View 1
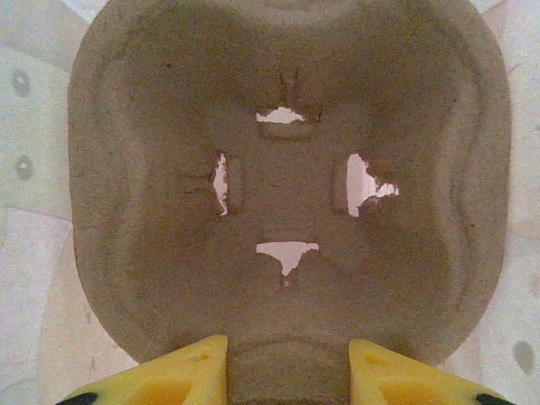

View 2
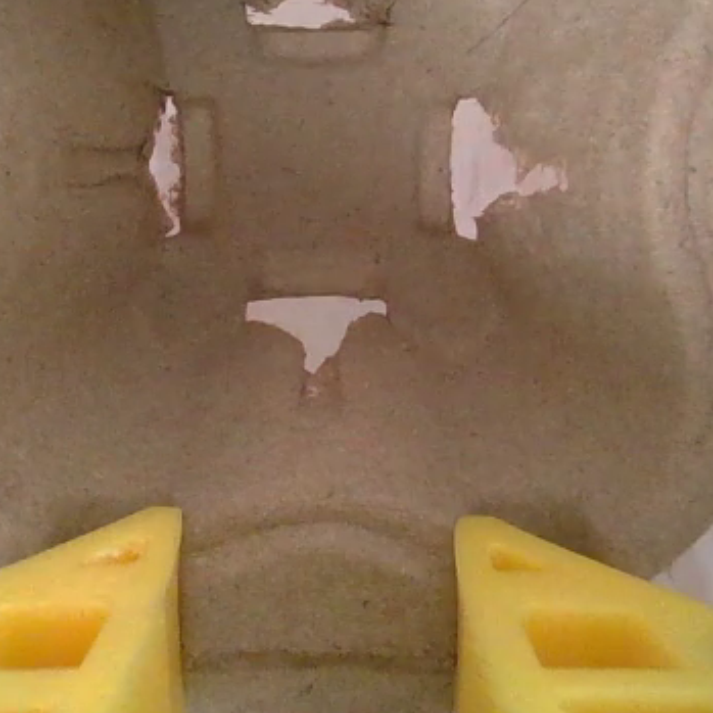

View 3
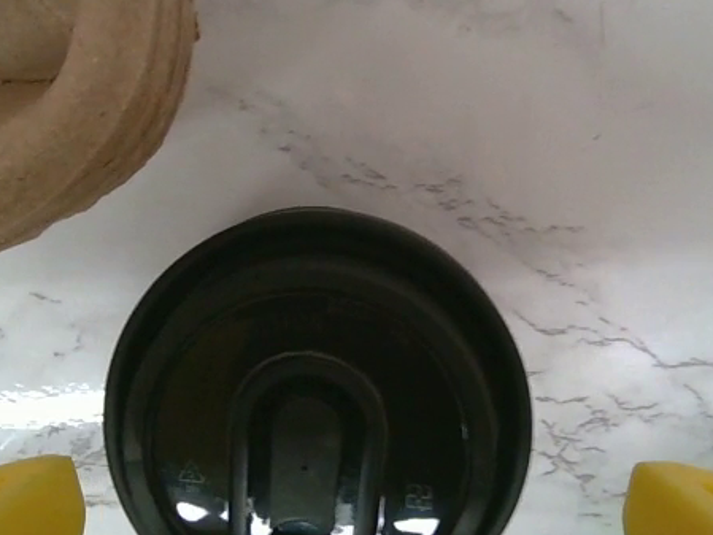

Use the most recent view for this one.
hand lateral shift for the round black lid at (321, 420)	left: 0.6 cm
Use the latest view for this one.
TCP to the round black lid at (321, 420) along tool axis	2.4 cm
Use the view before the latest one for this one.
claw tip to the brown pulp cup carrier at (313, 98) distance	6.1 cm
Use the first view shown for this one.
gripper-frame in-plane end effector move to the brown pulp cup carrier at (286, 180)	left: 0.1 cm / up: 3.2 cm
